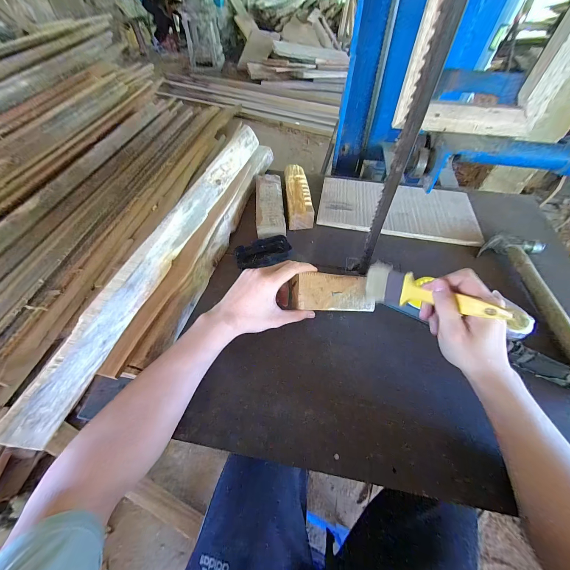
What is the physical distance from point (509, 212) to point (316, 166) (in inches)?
63.90

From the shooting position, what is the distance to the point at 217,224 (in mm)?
480

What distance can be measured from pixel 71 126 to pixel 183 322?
4.191 ft

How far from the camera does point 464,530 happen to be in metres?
0.394

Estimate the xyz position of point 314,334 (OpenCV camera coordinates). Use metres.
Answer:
(0.048, 0.080, 0.393)

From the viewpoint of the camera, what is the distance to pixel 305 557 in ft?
1.254

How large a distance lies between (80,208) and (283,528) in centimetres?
136.4

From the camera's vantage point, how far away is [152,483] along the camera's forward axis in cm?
83.3

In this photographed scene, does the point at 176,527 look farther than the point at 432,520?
Yes

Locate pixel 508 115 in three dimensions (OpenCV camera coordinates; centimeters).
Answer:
(23.3, -17.6, 25.5)

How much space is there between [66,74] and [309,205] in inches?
56.83

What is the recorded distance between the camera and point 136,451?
270mm

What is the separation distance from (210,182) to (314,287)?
320mm

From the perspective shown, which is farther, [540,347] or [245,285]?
[540,347]

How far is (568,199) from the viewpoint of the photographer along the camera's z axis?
103.7cm

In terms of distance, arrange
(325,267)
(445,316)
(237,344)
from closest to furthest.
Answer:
1. (445,316)
2. (237,344)
3. (325,267)

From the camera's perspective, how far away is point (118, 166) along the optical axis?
125.8cm

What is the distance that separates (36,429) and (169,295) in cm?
20.3

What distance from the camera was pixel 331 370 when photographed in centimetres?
36.4

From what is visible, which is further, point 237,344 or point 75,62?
point 75,62

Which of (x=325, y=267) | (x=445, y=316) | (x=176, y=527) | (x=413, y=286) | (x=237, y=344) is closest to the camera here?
(x=445, y=316)

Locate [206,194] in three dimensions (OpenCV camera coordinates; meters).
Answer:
(-0.157, -0.180, 0.488)

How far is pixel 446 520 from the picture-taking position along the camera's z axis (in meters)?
0.399
